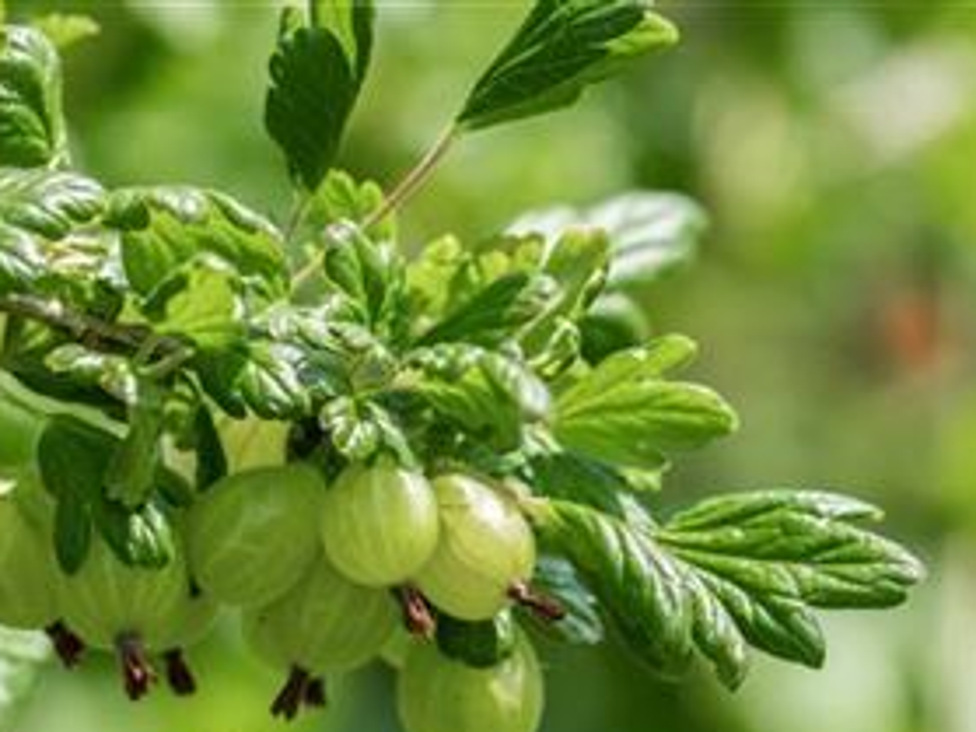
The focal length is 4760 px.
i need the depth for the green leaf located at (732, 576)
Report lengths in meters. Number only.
0.511
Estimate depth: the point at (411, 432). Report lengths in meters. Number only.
0.508
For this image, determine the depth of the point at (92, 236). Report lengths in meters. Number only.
0.511
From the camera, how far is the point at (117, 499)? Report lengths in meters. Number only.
0.502
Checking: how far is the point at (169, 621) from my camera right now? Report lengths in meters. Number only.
0.519
